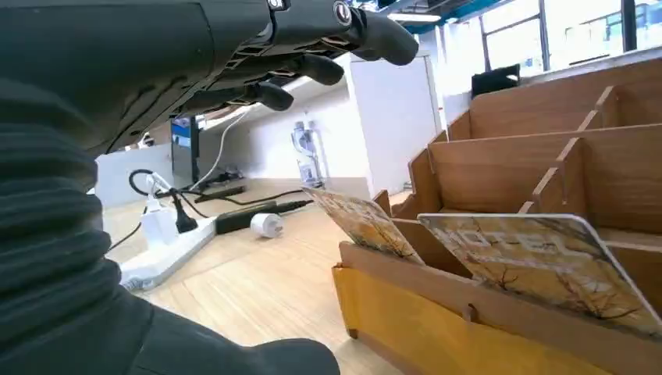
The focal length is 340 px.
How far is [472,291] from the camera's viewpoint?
0.435 feet

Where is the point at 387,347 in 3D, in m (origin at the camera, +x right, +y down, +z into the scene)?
(0.028, 0.089, 0.196)

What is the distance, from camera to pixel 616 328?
0.10 meters

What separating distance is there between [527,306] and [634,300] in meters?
0.04

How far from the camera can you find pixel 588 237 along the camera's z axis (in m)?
0.07

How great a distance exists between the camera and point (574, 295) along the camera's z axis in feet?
0.32

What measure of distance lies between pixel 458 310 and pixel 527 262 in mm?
53

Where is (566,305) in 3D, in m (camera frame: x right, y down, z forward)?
(0.071, 0.035, 0.105)

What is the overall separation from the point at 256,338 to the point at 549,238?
0.22 meters

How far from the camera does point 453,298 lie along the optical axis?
14.3cm

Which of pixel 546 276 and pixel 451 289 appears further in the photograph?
pixel 451 289

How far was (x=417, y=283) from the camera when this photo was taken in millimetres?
159

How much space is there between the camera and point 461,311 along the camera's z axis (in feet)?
0.46

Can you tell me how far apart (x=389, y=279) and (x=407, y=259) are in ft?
0.06

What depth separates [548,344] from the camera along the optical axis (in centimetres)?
11.2

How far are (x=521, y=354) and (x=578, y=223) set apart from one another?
7.2cm

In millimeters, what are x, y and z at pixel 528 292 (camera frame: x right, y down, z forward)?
(64, 34, 114)

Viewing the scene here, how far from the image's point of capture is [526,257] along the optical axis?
0.10 meters

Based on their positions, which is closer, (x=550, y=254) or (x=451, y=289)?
(x=550, y=254)
